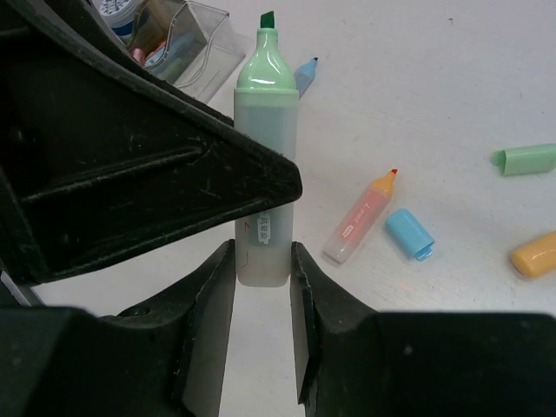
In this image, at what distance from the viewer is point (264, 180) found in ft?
0.37

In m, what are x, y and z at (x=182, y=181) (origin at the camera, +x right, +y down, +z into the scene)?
(-0.030, -0.010, 0.106)

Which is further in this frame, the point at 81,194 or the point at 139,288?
the point at 139,288

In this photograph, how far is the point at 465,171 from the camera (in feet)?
1.01

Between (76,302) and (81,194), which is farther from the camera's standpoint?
(76,302)

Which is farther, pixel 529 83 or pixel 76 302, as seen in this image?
pixel 76 302

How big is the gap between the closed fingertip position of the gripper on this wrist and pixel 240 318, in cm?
19.4

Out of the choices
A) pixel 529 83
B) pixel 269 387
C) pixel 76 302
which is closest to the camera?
pixel 269 387

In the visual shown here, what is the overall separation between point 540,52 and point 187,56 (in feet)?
1.38

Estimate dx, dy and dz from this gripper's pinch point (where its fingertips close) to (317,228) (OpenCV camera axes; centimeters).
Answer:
(4.5, -0.3, 18.4)

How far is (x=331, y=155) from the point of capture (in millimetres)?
359

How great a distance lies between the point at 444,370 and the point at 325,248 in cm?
28.5

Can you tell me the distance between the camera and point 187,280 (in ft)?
0.33

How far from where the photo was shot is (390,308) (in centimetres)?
28.4

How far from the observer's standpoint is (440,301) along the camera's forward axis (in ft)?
0.90

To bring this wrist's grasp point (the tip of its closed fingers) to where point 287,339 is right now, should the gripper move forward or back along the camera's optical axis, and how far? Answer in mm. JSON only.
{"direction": "forward", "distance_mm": 152}

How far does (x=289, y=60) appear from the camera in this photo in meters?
0.43

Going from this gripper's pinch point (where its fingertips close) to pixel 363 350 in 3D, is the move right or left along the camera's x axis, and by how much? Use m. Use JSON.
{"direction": "right", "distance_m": 0.016}

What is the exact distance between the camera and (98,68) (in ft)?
0.29

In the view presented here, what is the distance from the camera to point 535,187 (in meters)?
0.28

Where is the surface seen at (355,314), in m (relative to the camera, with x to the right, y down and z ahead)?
(0.017, 0.022, 0.074)

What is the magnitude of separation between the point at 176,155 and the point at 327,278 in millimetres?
59

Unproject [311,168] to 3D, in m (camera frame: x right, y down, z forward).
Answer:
(0.035, -0.047, 0.361)

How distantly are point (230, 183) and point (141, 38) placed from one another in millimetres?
498

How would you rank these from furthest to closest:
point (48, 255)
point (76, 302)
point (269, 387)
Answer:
point (76, 302), point (269, 387), point (48, 255)

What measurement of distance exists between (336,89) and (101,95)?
0.34 meters
